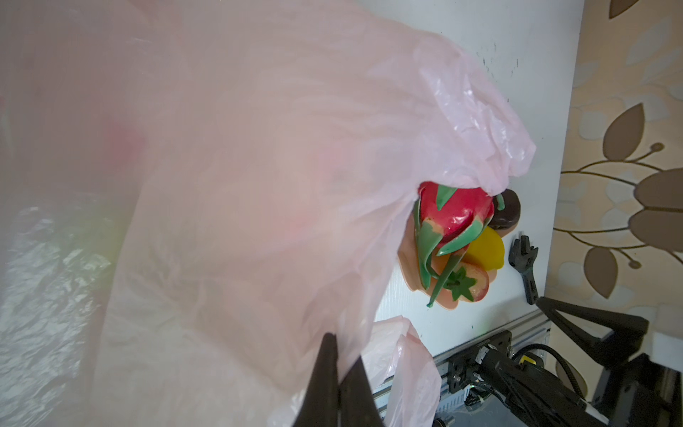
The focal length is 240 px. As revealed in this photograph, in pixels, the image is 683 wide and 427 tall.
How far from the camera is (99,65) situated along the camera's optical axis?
192 millimetres

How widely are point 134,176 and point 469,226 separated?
352 mm

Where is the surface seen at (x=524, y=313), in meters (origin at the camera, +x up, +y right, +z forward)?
(-0.227, 0.450, 0.583)

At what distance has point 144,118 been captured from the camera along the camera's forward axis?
208mm

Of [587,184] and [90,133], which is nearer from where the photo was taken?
[90,133]

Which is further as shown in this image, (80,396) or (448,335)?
(448,335)

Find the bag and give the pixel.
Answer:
[258, 184]

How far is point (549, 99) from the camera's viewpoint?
51.2 cm

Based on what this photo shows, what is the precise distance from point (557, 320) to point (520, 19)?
47.6cm

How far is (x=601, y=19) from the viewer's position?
526 mm

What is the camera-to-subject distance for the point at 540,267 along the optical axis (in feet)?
1.951

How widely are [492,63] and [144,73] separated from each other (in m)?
0.496

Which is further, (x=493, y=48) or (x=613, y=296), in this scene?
(x=613, y=296)

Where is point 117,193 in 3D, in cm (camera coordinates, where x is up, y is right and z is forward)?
(1.7, -19.3, 20.6)

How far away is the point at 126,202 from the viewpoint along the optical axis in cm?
21.0

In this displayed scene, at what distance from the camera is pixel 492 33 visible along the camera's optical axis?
0.401 meters

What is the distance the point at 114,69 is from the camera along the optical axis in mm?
196

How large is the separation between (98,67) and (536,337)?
934mm
